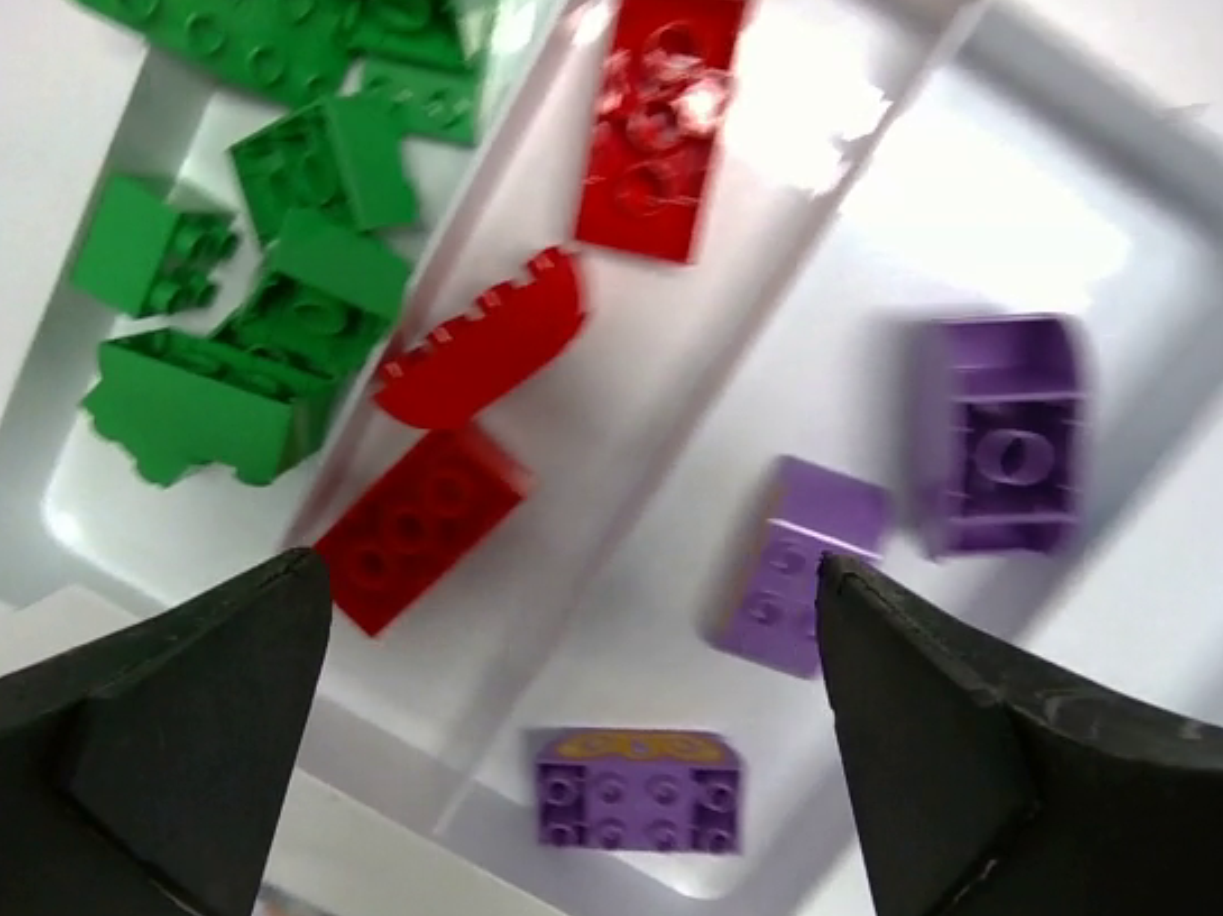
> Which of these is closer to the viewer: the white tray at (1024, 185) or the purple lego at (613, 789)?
the white tray
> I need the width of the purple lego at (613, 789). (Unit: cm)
3.6 centimetres
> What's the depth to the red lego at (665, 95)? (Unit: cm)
21.3 centimetres
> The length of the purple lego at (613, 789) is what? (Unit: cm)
6.1 centimetres
